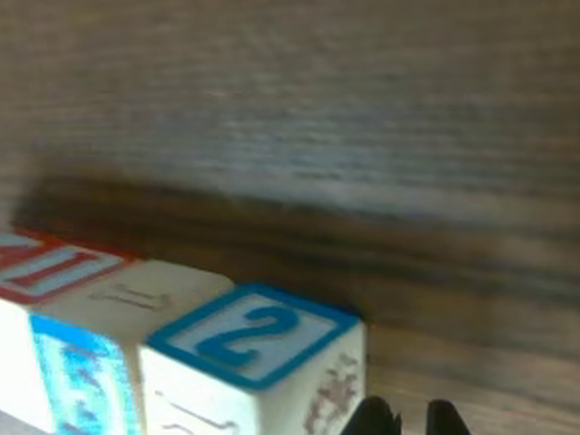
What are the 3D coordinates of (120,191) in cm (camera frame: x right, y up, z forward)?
(-3.9, 0.6, 16.3)

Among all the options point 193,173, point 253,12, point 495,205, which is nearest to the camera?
point 495,205

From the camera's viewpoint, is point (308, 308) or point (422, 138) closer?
point (422, 138)

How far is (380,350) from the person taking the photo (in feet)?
0.41

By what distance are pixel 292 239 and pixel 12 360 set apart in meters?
0.06

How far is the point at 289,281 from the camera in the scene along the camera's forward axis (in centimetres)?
13.5

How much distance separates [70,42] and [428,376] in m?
0.11

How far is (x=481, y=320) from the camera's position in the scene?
0.356 feet

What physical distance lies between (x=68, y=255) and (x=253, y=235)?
0.171 feet

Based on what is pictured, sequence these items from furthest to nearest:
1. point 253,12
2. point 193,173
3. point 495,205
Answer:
point 193,173, point 253,12, point 495,205

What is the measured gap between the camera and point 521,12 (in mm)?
89

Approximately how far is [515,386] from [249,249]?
2.41 inches

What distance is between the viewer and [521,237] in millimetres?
99

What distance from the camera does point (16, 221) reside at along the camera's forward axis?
19.7 centimetres

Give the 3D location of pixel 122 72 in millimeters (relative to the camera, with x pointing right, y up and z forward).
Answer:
(-36, 32, 150)

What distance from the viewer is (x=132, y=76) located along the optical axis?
149 mm

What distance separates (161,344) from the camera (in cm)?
11.6

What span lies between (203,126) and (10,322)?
0.176 ft

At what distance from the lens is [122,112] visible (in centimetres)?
15.4

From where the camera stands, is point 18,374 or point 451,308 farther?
point 18,374

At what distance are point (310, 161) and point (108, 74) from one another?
5.8 centimetres

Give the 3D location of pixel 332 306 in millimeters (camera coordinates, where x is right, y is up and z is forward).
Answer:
(9, -18, 129)
